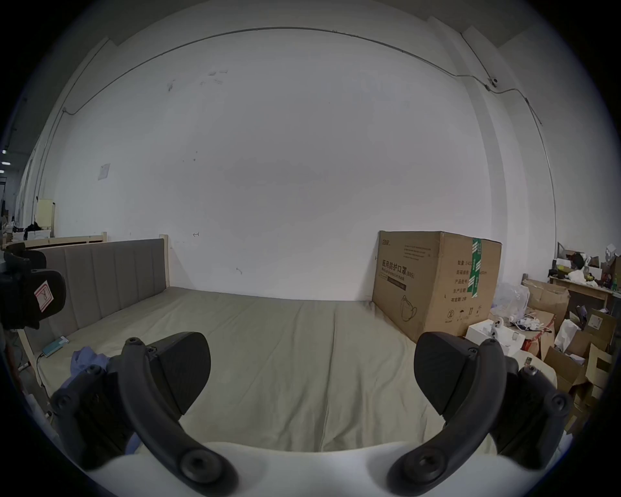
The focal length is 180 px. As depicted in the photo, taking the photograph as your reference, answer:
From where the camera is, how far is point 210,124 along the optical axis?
3.394 feet

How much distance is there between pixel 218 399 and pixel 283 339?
0.377 m

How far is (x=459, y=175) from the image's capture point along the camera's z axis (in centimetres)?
114.7

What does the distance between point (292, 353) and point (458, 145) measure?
1.983m

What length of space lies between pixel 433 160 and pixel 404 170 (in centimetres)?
32.3

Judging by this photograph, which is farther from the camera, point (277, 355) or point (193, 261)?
point (193, 261)

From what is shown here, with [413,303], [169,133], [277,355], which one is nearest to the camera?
[277,355]

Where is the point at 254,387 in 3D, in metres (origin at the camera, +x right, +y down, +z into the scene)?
(-0.158, 0.387, 0.405)

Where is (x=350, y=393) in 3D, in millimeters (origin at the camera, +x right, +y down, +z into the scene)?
(113, 406, 402)

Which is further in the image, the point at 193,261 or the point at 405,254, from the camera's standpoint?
the point at 193,261

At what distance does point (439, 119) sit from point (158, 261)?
8.245 feet

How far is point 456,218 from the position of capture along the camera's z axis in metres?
1.185

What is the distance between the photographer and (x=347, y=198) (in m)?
1.159

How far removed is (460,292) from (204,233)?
1.494 m

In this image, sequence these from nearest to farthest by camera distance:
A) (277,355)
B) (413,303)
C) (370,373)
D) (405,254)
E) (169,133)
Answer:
(370,373) < (277,355) < (413,303) < (405,254) < (169,133)

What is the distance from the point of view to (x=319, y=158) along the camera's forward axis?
1.122 meters

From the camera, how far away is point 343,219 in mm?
1173

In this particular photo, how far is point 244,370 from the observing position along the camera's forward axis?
467mm

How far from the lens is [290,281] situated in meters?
1.181

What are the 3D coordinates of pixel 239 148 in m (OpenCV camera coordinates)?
(-0.484, -0.686, 1.076)

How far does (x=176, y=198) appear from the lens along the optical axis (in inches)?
42.02

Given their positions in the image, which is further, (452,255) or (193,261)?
(193,261)

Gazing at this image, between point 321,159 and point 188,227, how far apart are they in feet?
3.350
